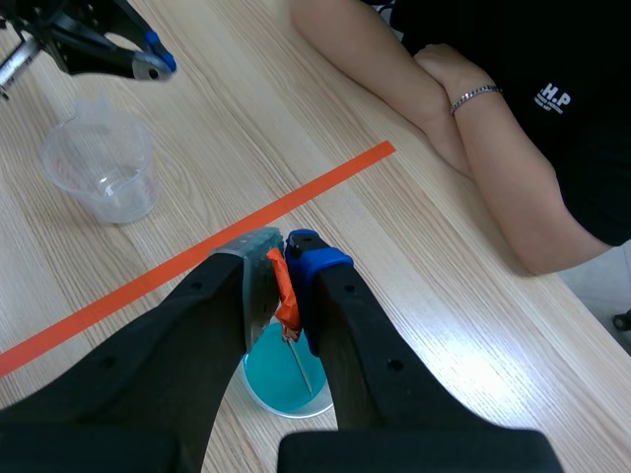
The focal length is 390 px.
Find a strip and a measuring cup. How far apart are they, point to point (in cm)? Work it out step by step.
Strip: pixel (27, 350), depth: about 36.0 cm
Measuring cup: pixel (95, 155), depth: about 41.0 cm
Gap across the image: about 19.8 cm
Depth gap = 41.0 - 36.0 = 5.0 cm
Distance = sqrt(gap across the image^2 + depth gap^2) = sqrt(19.8^2 + 5.0^2) = 20.4 cm
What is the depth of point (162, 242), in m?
0.418
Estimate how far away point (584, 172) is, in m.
0.398
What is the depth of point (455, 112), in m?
0.483
